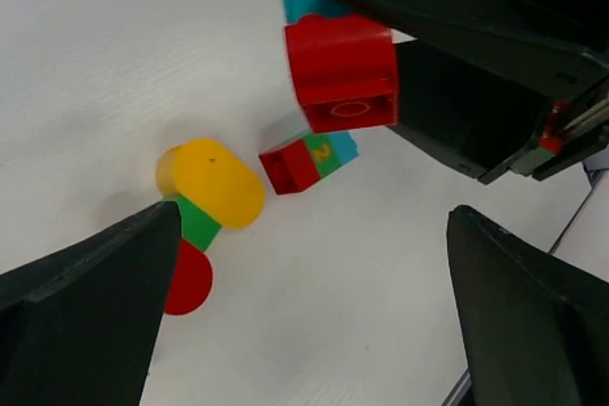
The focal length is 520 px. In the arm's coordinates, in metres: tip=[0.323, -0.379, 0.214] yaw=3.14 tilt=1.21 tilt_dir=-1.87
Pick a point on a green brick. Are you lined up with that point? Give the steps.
Green brick: pixel (317, 145)
Spot straight below the gripper: (119, 243)
Error right in the picture ≈ 0.113 m
Error up in the picture ≈ 0.068 m
Picture right, in the arm's axes = (cos(yaw), sin(yaw)) = (cos(3.14), sin(3.14)) = (-1.000, 0.002)
Picture up, in the arm's axes = (-sin(yaw), cos(yaw)) = (-0.002, -1.000)
Move = error right × picture right + error up × picture up = 0.113 × (-1.000, 0.002) + 0.068 × (-0.002, -1.000) = (-0.113, -0.068) m
Target = tip + move = (0.323, -0.379) + (-0.113, -0.068) = (0.210, -0.447) m
Distance to move = √((-0.113)² + (-0.068)²) = 0.132 m
Lined up (within 0.02 m)? 0.132 ≥ 0.02, so no
